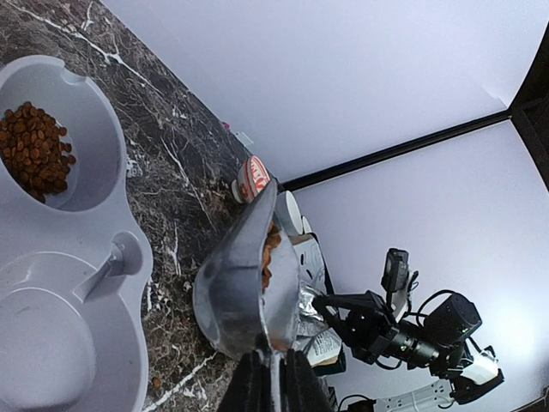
Find the distance between the spot at pixel (459,66) and the camera. Use inches.
Answer: Approx. 24.2 in.
Work out how far the spot at pixel (300,174) is from the spot at pixel (271,399). Use inches.
Answer: Approx. 39.3 in.
How much more distant than the spot at pixel (77,323) is the spot at pixel (69,113) (inches)?
Answer: Approx. 1.5 in.
The spot at pixel (352,337) and the spot at pixel (300,174): which is further from the camera?
Answer: The spot at pixel (300,174).
How far away does the spot at pixel (204,161) sit from the point where this was shot (inches)?
Answer: Approx. 19.6 in.
the spot at pixel (271,399) further than 1 in from cam
Return a boolean.
Answer: True
